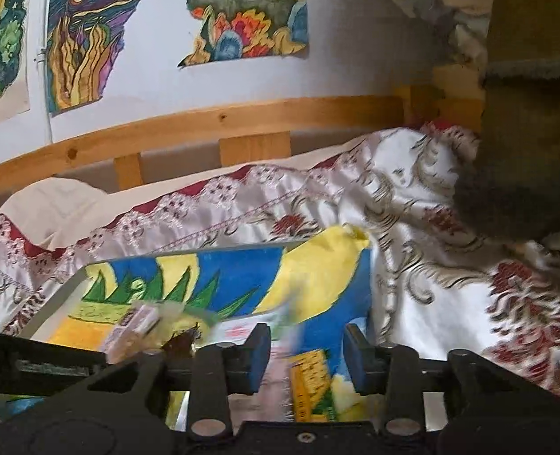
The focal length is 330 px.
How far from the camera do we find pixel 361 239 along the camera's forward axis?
0.302m

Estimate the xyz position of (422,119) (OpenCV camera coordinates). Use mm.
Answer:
(242, -192, 520)

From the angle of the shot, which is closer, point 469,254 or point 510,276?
point 510,276

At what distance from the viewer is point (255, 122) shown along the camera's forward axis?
20.93 inches

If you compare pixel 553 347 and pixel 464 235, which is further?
pixel 464 235

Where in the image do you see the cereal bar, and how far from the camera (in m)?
(134, 328), 0.250 m

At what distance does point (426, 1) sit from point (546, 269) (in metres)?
0.363

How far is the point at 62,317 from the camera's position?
0.330m

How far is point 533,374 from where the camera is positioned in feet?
0.472

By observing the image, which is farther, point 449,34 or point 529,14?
point 449,34

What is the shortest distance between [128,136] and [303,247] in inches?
15.10

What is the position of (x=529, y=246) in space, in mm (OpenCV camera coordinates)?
(200, 11, 213)

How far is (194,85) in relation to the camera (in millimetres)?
555

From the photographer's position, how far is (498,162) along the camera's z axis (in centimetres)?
19.4

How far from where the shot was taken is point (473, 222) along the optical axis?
0.223 m

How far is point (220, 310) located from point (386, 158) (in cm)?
26.0

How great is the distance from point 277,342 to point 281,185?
0.244 meters

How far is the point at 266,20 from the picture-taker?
0.525 metres
